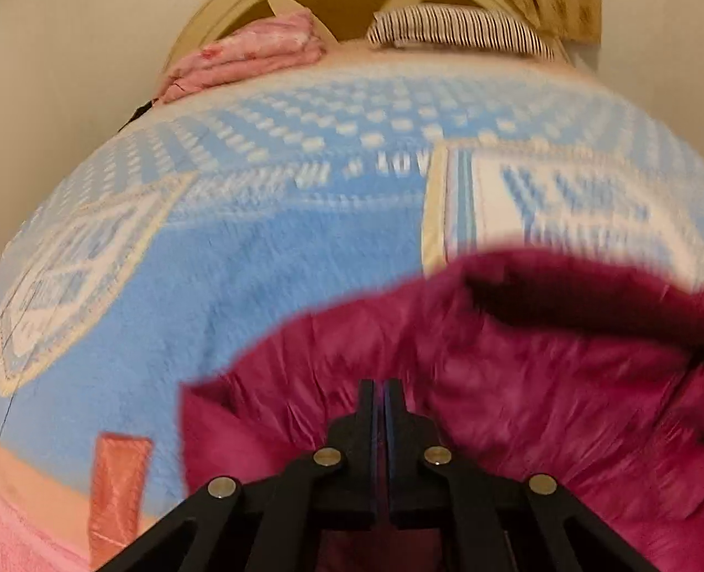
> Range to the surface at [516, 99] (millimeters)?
501
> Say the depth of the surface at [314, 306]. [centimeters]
21.8
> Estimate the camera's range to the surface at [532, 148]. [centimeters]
35.4
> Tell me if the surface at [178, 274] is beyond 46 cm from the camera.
No
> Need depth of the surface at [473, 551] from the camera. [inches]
1.6
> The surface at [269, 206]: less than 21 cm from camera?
No
